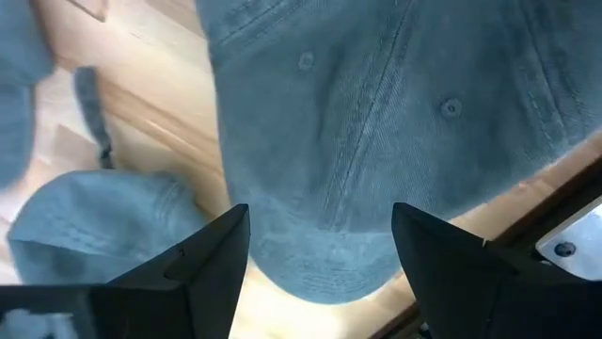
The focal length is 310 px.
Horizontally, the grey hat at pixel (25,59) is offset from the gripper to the left.
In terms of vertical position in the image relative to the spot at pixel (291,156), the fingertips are further down.
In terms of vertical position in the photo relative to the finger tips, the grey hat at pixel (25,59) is further up.
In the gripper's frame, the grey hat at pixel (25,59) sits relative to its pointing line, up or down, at 5.2 cm up.
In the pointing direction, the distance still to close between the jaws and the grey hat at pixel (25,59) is 9.9 cm.
